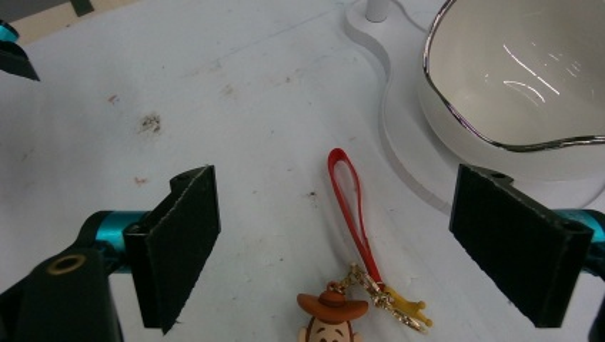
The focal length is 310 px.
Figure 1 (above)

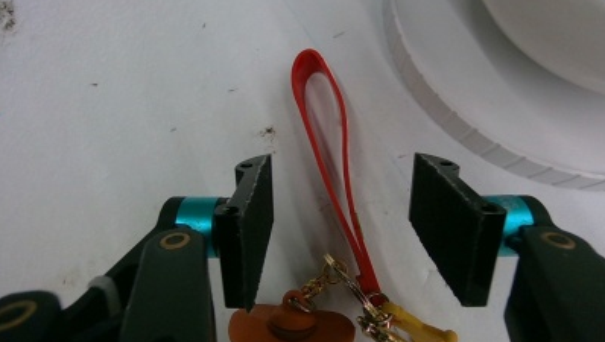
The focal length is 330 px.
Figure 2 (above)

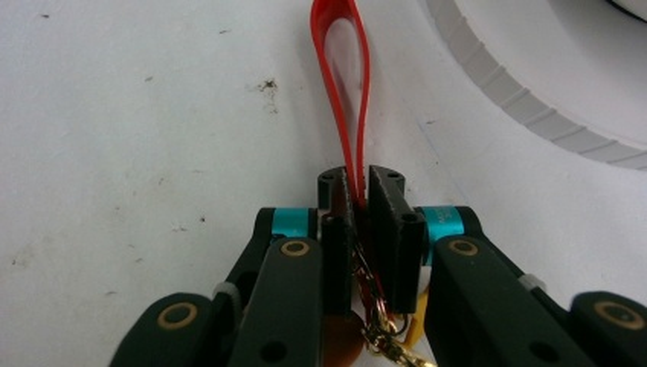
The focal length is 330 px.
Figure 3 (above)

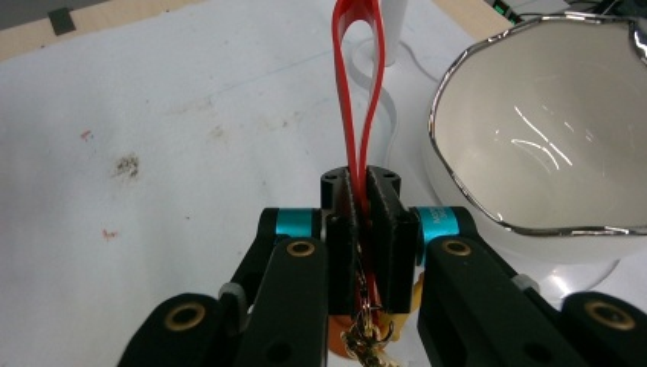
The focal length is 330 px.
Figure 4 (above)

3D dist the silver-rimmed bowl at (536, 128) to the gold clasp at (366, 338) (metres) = 0.204
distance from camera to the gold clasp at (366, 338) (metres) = 0.091
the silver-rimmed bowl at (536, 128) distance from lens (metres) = 0.224
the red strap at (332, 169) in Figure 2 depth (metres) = 0.140
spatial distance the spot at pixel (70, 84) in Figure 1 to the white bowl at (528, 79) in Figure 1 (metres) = 0.398
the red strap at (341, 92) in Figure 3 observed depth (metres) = 0.117
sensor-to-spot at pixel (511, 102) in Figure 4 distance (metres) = 0.219
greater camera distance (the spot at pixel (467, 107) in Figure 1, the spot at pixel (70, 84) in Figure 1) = spot at pixel (70, 84) in Figure 1
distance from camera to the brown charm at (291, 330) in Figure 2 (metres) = 0.103
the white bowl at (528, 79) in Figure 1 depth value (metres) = 0.225
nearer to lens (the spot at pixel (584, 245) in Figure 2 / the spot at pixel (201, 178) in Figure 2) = spot at pixel (584, 245) in Figure 2
